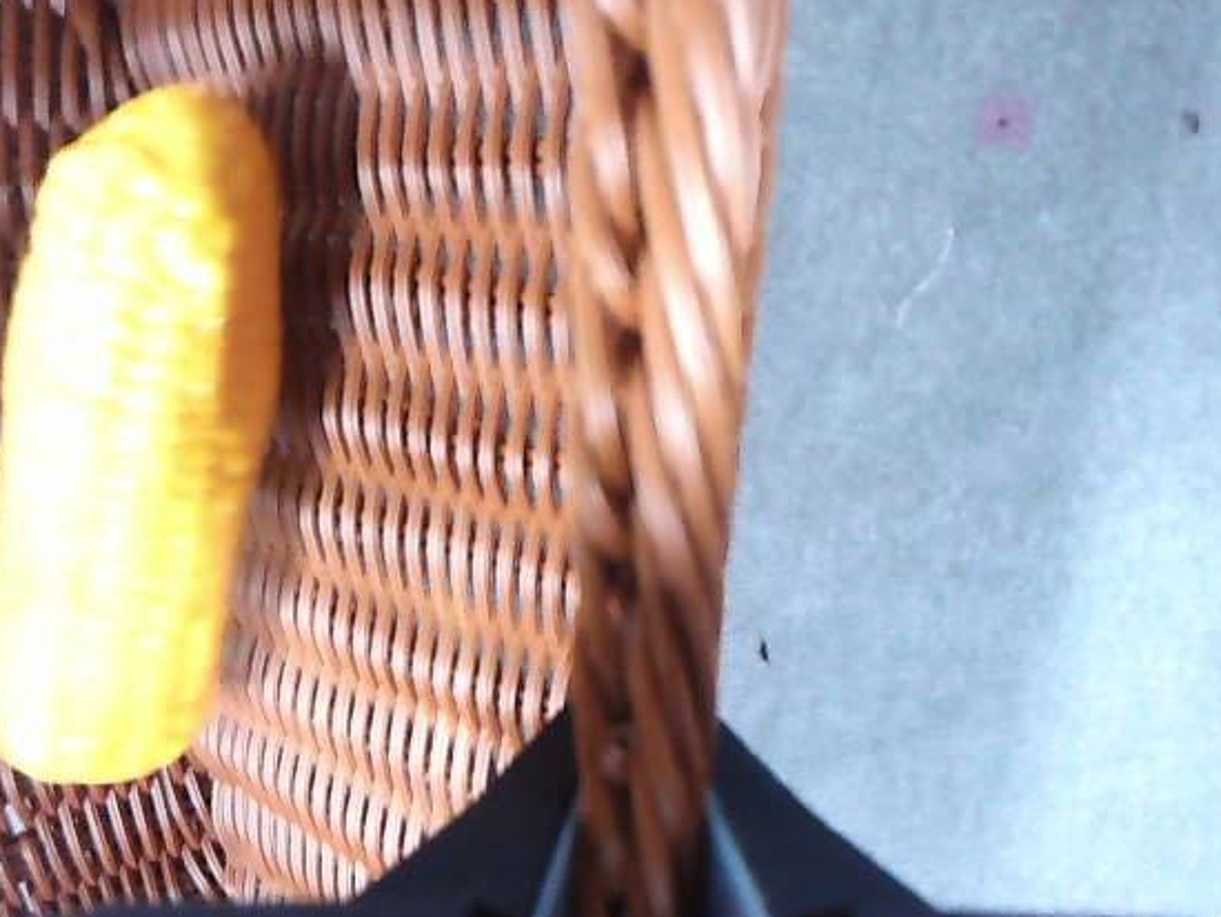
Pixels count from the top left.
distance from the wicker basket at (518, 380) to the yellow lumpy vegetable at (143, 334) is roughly 6.4 centimeters
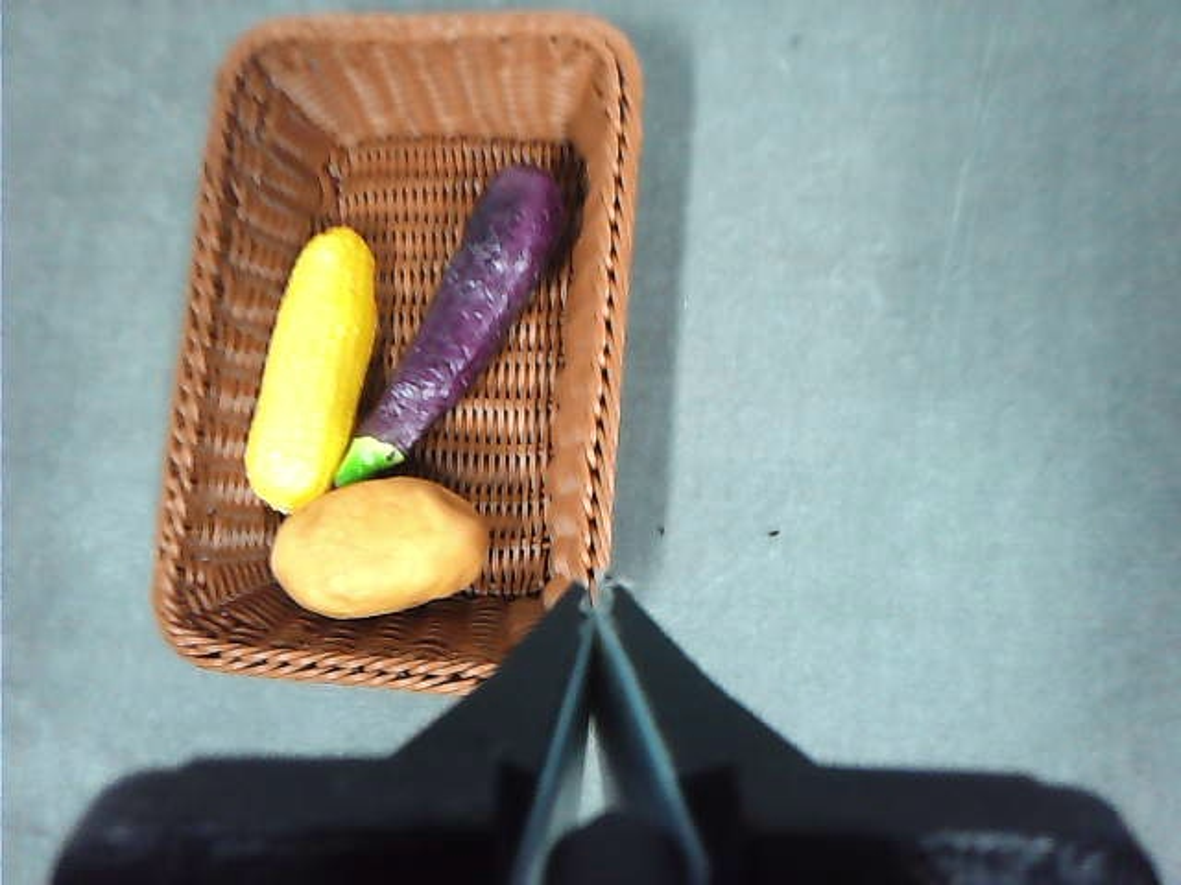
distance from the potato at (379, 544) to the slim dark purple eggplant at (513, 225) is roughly 15.0 centimeters
